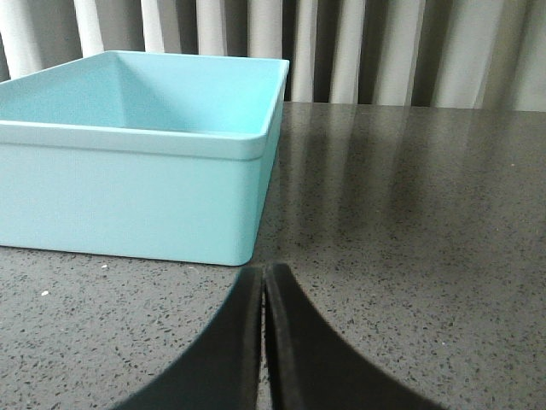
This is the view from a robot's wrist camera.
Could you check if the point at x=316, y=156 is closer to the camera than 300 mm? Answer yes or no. No
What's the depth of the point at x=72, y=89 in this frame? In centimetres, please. The distance from the camera to the point at x=72, y=89 is 47.0 cm.
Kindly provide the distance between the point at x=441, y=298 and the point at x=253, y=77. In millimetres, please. The direct distance between the point at x=441, y=298 and the point at x=253, y=77 works out to 369 mm.
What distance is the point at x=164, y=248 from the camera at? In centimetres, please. The point at x=164, y=248 has a depth from the camera of 30.0 cm.
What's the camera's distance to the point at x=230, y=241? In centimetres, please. The distance between the lens and the point at x=230, y=241 is 29.3 cm.
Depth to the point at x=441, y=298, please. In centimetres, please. Looking through the camera, the point at x=441, y=298 is about 28.6 cm away.
